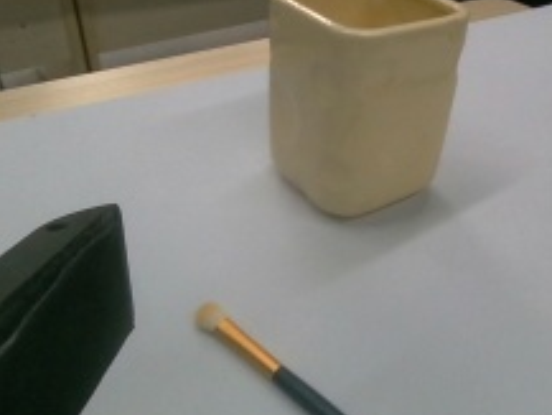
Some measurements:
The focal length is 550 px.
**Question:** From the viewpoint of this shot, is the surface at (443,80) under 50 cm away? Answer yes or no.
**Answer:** yes

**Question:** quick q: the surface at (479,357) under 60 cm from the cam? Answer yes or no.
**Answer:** yes

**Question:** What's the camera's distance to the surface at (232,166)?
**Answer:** 34.5 cm

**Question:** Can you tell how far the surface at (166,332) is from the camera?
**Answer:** 24.7 cm

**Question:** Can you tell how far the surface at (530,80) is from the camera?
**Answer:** 45.2 cm

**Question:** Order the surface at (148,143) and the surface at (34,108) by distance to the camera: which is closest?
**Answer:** the surface at (148,143)

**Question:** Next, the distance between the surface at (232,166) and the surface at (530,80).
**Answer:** 28.1 cm

